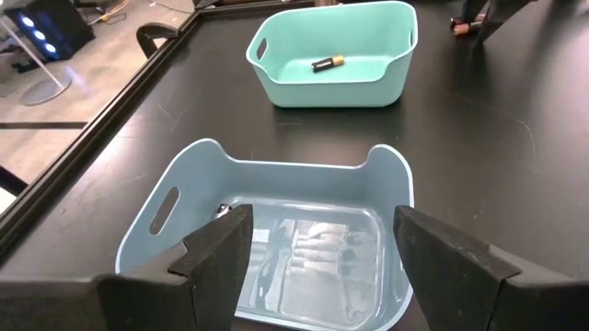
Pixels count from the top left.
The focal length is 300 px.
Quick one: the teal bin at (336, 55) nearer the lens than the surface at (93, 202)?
No

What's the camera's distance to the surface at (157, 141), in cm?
Its depth is about 43.8 cm.

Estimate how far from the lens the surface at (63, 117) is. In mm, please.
Maybe 2480 mm.

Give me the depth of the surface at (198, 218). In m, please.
Approximately 0.303 m.

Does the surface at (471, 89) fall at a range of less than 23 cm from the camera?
No

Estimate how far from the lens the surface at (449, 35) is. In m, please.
About 0.492 m from the camera.

